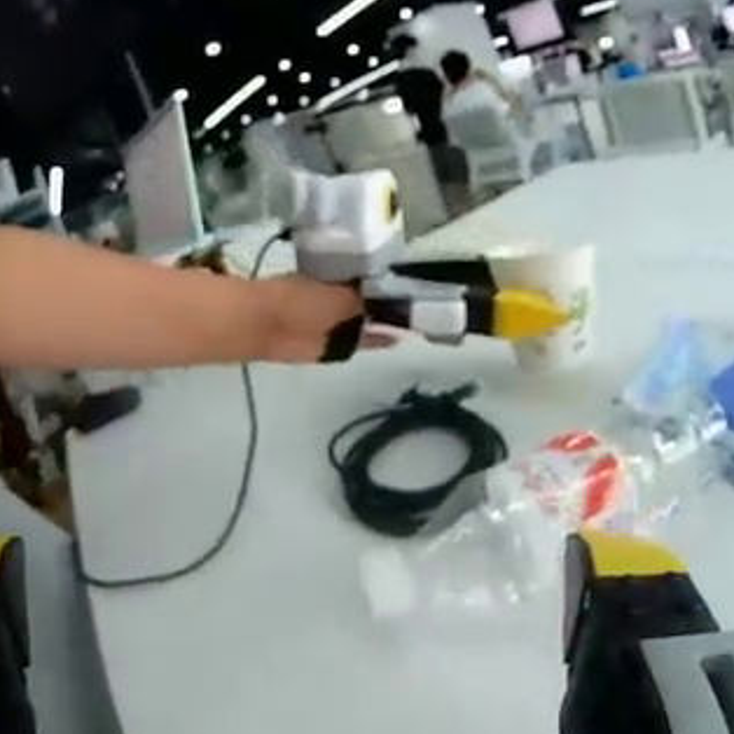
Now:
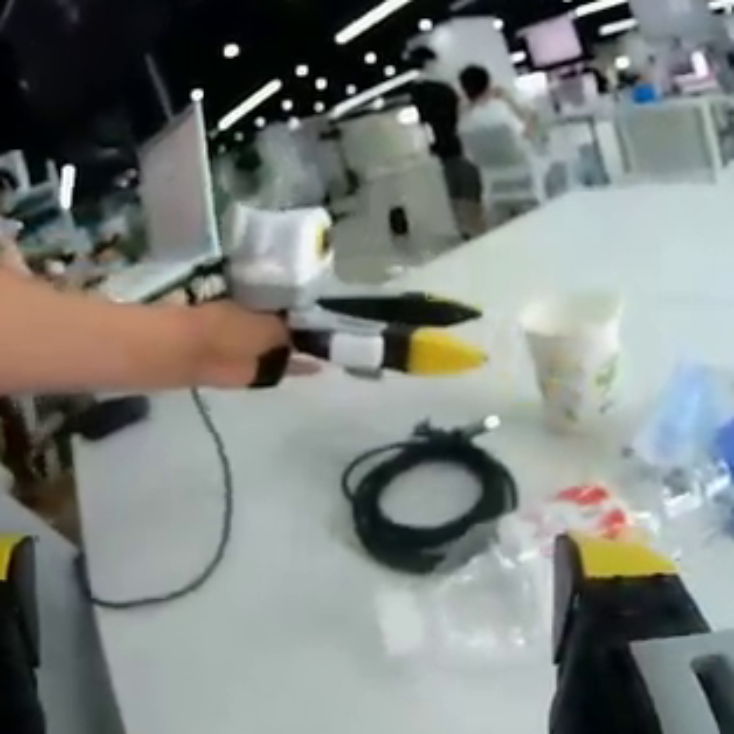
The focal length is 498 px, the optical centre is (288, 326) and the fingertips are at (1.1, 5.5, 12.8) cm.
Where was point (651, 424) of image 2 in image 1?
[640, 375]
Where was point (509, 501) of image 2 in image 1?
[498, 457]
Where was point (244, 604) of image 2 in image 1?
[237, 580]
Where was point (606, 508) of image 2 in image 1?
[596, 454]
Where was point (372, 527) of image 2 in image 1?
[361, 493]
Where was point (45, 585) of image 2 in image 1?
[35, 582]
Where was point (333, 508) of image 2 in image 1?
[321, 477]
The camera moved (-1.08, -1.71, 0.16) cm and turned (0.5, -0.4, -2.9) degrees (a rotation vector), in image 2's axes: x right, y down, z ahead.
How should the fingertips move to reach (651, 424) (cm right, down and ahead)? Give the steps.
Same point in image 1: (640, 375)
Lens distortion: too large to triangulate
Depth ≈ 23.4 cm
Right of the camera ≈ 21.5 cm
Down from the camera ≈ 5.8 cm
Offset = (right, down, depth) - fingertips = (21.5, 5.8, 23.4) - (1.1, 5.5, 12.8) = (20.4, 0.3, 10.6) cm
Between the fingers? no
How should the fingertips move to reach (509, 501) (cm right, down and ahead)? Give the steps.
Same point in image 1: (498, 457)
Lens distortion: too large to triangulate
Depth ≈ 25.9 cm
Right of the camera ≈ 13.0 cm
Down from the camera ≈ 10.3 cm
Offset = (right, down, depth) - fingertips = (13.0, 10.3, 25.9) - (1.1, 5.5, 12.8) = (11.9, 4.8, 13.1) cm
Between the fingers? no
